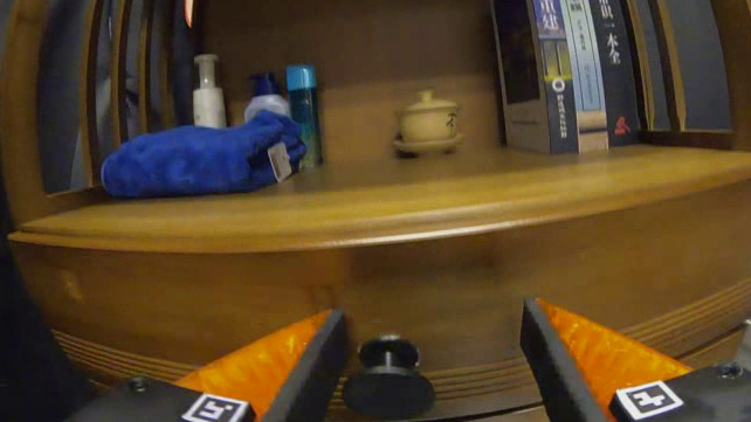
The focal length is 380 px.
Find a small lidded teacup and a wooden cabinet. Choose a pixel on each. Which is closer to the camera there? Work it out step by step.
Small lidded teacup: pixel (427, 122), depth ≈ 48.0 cm
Wooden cabinet: pixel (395, 274), depth ≈ 16.3 cm
Depths: 16.3 < 48.0
Closer: wooden cabinet
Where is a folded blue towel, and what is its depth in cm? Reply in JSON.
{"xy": [202, 159], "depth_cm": 28.6}
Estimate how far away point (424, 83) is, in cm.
57.2
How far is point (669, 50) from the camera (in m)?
0.315
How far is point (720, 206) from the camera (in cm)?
18.1
